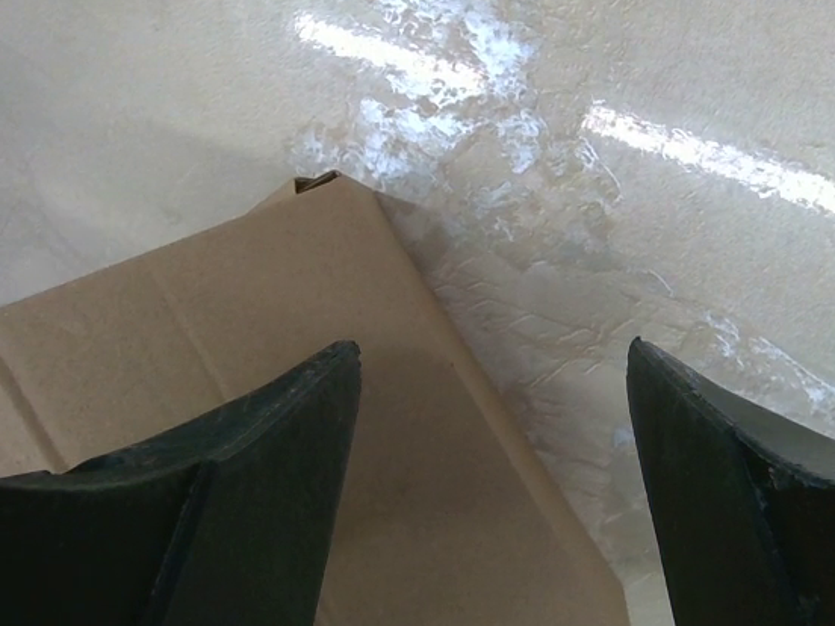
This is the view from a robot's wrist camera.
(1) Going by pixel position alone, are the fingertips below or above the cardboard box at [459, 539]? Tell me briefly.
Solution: In the shot, the fingertips are above the cardboard box at [459, 539].
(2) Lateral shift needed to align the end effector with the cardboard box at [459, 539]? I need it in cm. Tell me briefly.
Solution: Should be 0.9 cm to the left.
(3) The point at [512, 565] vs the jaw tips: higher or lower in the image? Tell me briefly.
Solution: The point at [512, 565] is lower in the image.
